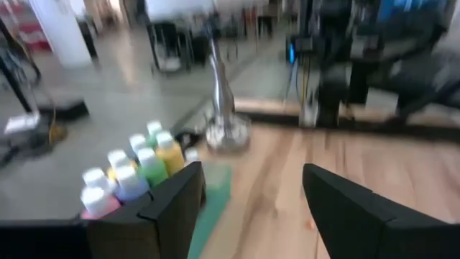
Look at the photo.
If the cap located at x=138, y=142 is the target, is a rightward correction in the camera view the wrong move? Format: JSON
=> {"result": "yes"}
After a vertical flip (top swapped with bottom), which half of the image would the cap located at x=138, y=142 be in, left or right? Format: JSON
=> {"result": "left"}
